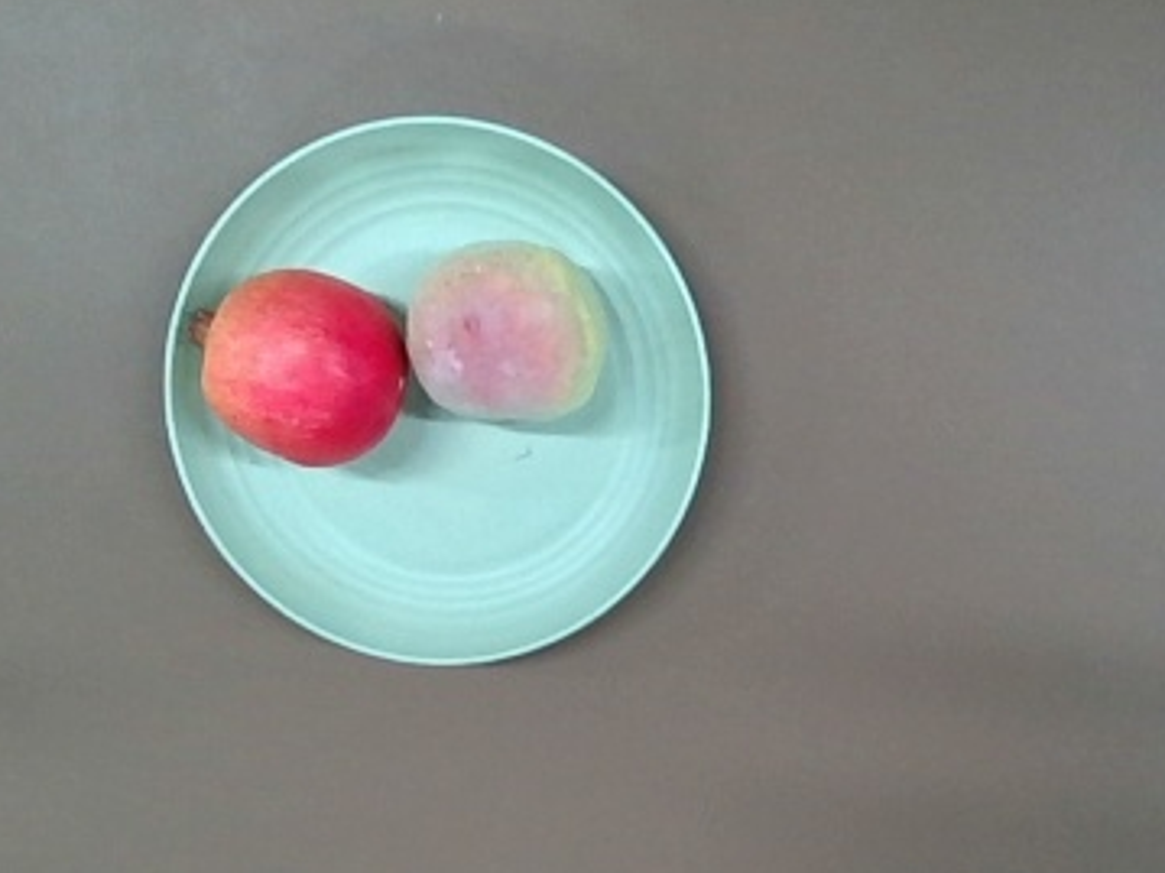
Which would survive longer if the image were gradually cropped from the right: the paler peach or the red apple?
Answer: The red apple.
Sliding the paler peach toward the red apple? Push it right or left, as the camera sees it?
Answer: Left.
